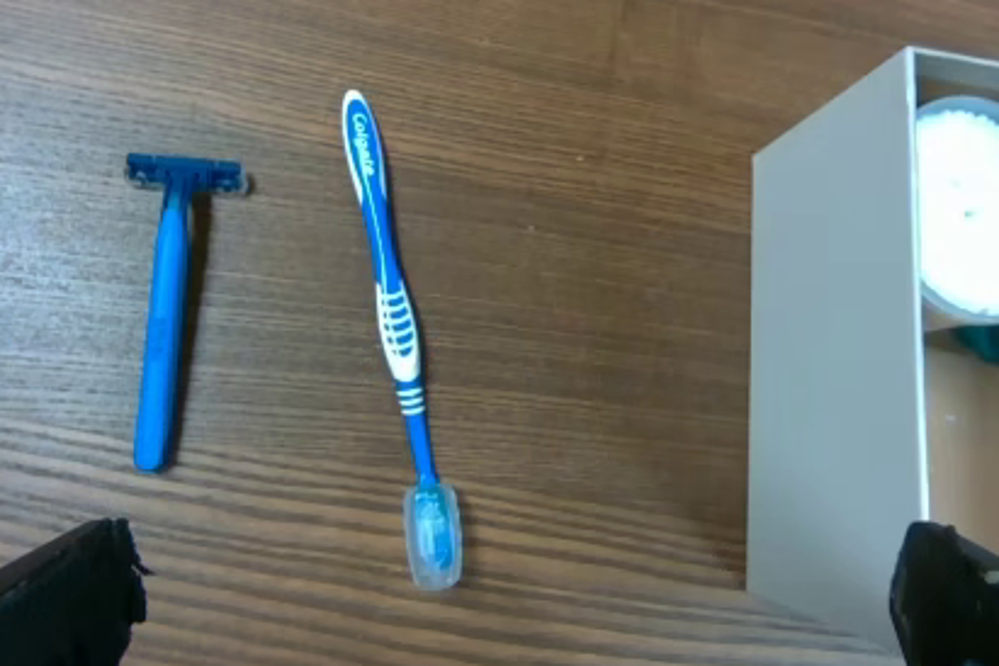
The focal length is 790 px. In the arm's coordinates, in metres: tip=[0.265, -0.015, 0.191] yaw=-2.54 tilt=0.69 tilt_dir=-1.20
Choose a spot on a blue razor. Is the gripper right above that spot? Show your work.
Blue razor: pixel (190, 178)
Going straight down, the gripper lands at: (413, 488)
Offset right in the image ~ -0.085 m
Offset up in the image ~ 0.109 m
Image right, in the arm's axes = (cos(yaw), sin(yaw)) = (cos(-2.54), sin(-2.54)) = (-0.824, -0.566)
Image up, in the arm's axes = (-sin(yaw), cos(yaw)) = (0.566, -0.824)
Move = offset right * image right + offset up * image up = -0.085 * (-0.824, -0.566) + 0.109 * (0.566, -0.824) = (0.132, -0.042) m
New position = tip + move = (0.265, -0.015) + (0.132, -0.042) = (0.397, -0.057) m
Length of the move = sqrt(0.132**2 + (-0.042)**2) = 0.139 m
Lined up (within 0.02 m)? 0.139 >= 0.02, so no
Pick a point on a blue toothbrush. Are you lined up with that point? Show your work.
Blue toothbrush: pixel (433, 535)
Going straight down, the gripper lands at: (413, 488)
Offset right in the image ~ 0.007 m
Offset up in the image ~ -0.016 m
Image right, in the arm's axes = (cos(yaw), sin(yaw)) = (cos(-2.54), sin(-2.54)) = (-0.824, -0.566)
Image up, in the arm's axes = (-sin(yaw), cos(yaw)) = (0.566, -0.824)
Move = offset right * image right + offset up * image up = 0.007 * (-0.824, -0.566) + (-0.016) * (0.566, -0.824) = (-0.015, 0.009) m
New position = tip + move = (0.265, -0.015) + (-0.015, 0.009) = (0.250, -0.006) m
Length of the move = sqrt((-0.015)**2 + 0.009**2) = 0.017 m
Lined up (within 0.02 m)? 0.017 < 0.02, so yes
